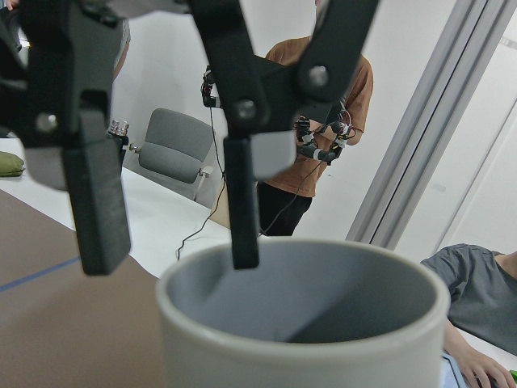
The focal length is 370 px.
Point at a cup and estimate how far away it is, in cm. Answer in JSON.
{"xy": [345, 314], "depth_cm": 14.7}
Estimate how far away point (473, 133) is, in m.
2.129
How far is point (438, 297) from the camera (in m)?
0.109
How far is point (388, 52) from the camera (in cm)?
219.7
